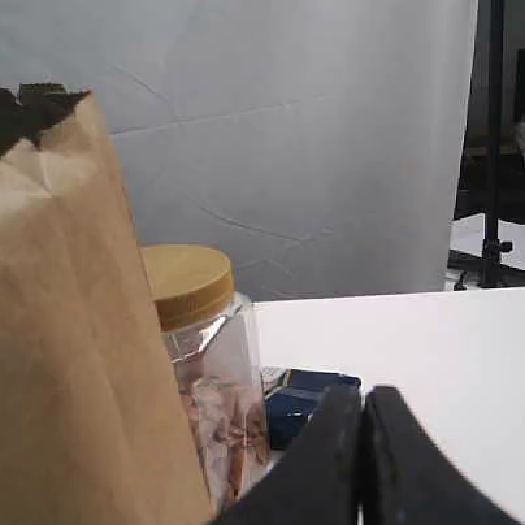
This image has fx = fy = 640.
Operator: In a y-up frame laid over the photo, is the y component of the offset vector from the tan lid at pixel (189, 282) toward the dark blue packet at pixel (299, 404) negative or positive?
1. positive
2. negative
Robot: 2
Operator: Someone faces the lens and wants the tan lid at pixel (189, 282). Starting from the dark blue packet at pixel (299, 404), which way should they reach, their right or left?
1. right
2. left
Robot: 1
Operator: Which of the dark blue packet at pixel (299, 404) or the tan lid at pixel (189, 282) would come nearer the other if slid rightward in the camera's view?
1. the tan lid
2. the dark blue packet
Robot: 1
